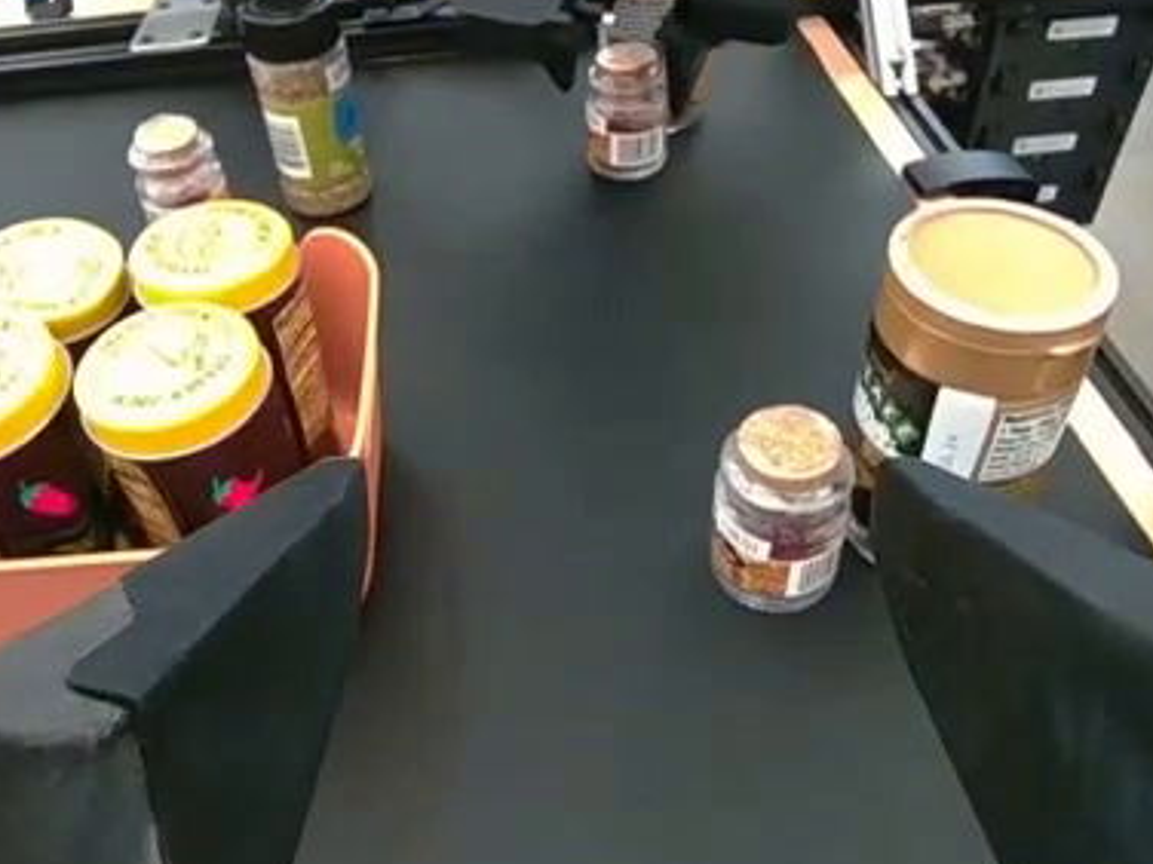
| the jar at pixel (783,454) range from camera | 11 inches |
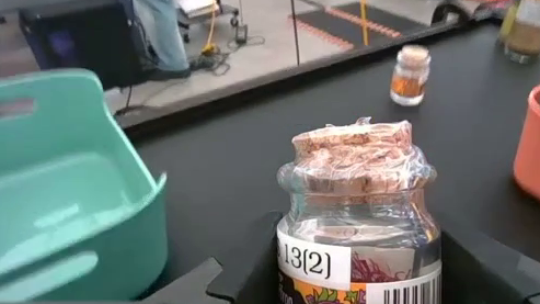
| the pinkish-brown lid at pixel (360,158) range from camera | 3 inches |
